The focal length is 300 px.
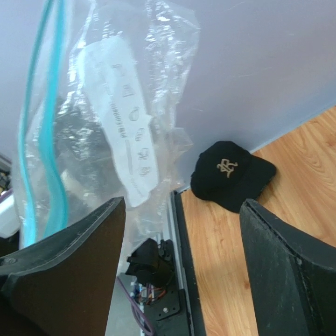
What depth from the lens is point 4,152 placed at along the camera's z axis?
83.4 centimetres

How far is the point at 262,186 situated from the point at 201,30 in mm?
393

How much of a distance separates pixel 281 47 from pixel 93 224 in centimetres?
75.0

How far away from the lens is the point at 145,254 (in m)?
0.668

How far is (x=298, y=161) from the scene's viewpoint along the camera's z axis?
738 mm

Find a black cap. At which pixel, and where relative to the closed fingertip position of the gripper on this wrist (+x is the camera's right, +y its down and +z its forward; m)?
(231, 172), offset (0.156, -0.005, 0.614)

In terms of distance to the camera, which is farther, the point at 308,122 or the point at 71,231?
the point at 308,122

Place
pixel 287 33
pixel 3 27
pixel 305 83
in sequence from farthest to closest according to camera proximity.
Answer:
pixel 305 83
pixel 287 33
pixel 3 27

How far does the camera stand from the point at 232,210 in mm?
763

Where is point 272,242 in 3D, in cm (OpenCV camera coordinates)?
(3.2, 2.3, 8.9)

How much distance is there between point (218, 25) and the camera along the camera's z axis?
2.217 feet

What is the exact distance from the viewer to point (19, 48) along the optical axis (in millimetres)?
669

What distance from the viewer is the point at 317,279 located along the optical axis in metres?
0.059

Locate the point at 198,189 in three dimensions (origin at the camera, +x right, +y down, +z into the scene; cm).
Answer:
(8.2, 5.7, 81.1)

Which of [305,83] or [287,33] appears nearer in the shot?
[287,33]

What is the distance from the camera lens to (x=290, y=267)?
0.075m

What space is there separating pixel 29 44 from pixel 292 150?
674 mm

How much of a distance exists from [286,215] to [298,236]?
628 millimetres
